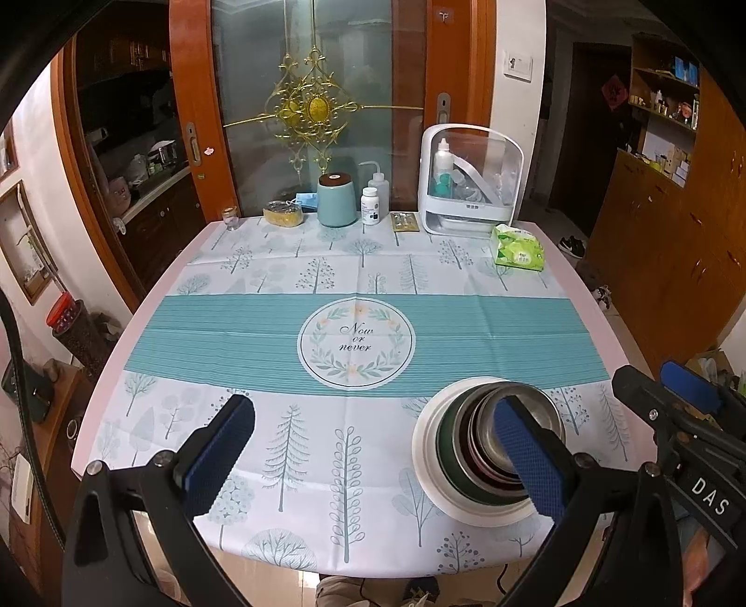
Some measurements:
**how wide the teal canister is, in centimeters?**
10.5

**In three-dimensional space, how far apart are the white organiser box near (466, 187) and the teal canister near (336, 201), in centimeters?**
33.9

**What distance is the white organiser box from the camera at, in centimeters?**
62.3

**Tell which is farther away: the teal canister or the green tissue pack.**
teal canister

